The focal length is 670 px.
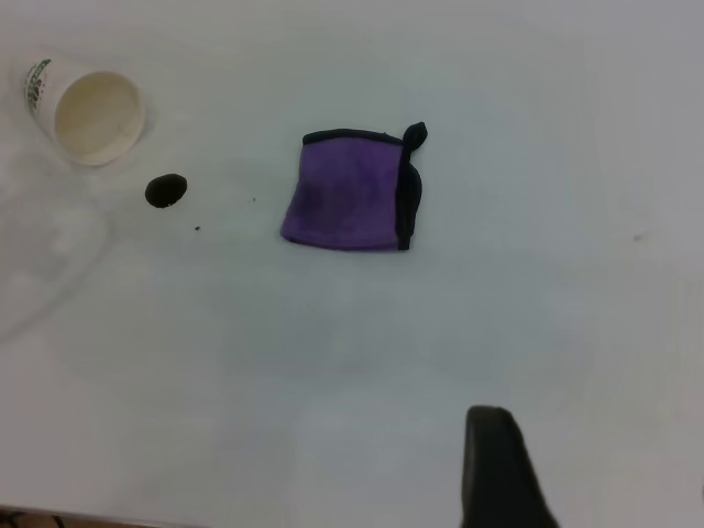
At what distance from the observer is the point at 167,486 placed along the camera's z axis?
47.5 centimetres

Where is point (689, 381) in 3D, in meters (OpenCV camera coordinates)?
(0.252, 0.082, 0.497)

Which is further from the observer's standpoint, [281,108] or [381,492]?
[281,108]

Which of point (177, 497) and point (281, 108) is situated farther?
point (281, 108)

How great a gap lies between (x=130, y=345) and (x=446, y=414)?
25.0 centimetres

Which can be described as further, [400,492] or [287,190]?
[287,190]

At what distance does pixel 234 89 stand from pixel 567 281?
35.5 cm

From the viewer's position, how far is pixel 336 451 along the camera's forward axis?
1.577 feet

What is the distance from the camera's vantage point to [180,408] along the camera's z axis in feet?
1.645

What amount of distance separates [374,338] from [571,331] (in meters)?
0.152

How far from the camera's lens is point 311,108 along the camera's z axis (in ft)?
2.082

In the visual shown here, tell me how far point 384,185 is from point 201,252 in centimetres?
16.9

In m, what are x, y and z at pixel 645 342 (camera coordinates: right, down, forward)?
(0.227, 0.056, 0.513)

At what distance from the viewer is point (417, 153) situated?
0.609 metres

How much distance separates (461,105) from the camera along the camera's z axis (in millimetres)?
626

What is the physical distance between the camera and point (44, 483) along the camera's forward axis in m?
0.481

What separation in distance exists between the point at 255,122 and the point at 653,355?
0.396 m

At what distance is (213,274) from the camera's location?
0.560m

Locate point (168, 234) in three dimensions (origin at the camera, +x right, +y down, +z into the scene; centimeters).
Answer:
(-15.4, -3.0, 58.4)

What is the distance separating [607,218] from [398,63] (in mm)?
244

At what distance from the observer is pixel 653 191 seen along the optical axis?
574 millimetres
